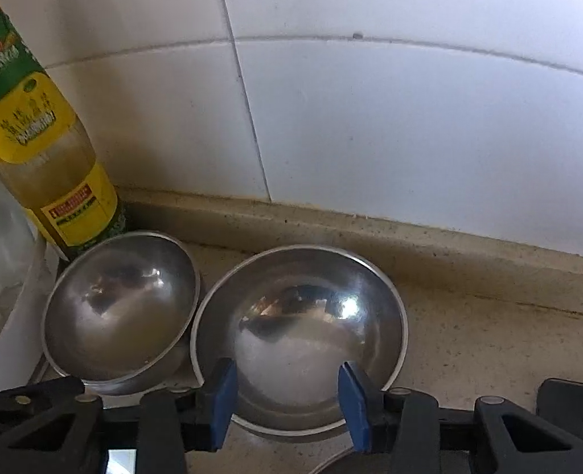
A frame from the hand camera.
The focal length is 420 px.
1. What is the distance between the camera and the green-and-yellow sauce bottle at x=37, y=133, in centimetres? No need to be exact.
About 23 cm
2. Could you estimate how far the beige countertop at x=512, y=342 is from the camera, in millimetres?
About 252 mm
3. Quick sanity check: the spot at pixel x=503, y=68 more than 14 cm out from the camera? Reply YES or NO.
YES
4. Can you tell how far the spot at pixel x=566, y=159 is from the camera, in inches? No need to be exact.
About 8 in
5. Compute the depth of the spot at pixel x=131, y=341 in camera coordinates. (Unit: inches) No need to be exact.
About 10 in
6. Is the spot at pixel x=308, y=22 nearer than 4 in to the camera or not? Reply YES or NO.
NO
